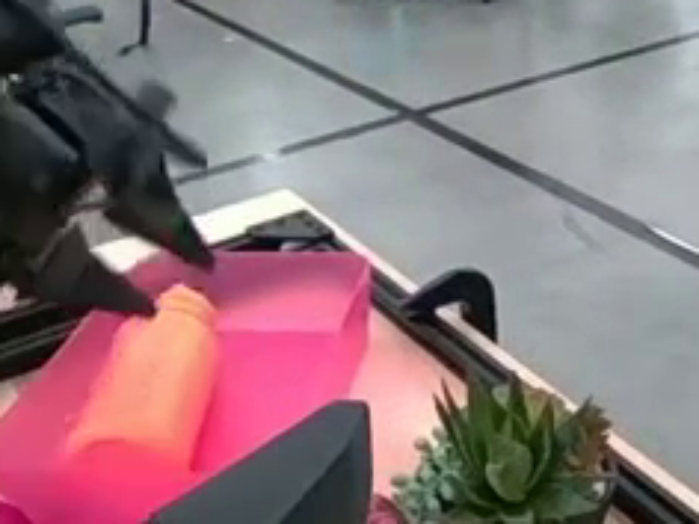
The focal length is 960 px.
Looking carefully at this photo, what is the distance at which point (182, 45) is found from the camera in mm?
4648

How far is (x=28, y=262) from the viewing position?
0.576 m

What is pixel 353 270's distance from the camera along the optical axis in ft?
2.380

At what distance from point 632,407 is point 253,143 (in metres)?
1.936

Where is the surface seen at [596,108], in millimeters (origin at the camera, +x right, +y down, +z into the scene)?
(908, -563, 3448)

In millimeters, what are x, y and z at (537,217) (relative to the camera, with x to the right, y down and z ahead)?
(550, -129, 2758)

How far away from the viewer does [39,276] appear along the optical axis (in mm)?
581

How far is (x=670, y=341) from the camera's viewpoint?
7.057ft

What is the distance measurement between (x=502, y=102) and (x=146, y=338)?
10.201 feet

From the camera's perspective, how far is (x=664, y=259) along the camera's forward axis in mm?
2472

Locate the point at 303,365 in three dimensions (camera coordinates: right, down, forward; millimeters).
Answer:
(-29, 72, 680)

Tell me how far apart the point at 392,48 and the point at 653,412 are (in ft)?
8.864

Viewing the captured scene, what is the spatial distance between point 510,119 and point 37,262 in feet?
9.795

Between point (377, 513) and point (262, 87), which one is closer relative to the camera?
point (377, 513)

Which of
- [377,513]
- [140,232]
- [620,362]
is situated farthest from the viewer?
[620,362]

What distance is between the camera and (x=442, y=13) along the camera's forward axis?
474.2 cm

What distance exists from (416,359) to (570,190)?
2269mm

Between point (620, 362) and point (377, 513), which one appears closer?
point (377, 513)

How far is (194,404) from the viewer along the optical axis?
614mm

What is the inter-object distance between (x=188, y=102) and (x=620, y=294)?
2.172 meters

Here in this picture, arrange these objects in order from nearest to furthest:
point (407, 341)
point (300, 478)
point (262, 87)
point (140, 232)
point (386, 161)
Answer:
point (300, 478)
point (140, 232)
point (407, 341)
point (386, 161)
point (262, 87)

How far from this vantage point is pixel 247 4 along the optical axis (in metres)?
5.159

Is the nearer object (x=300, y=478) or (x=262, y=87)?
(x=300, y=478)
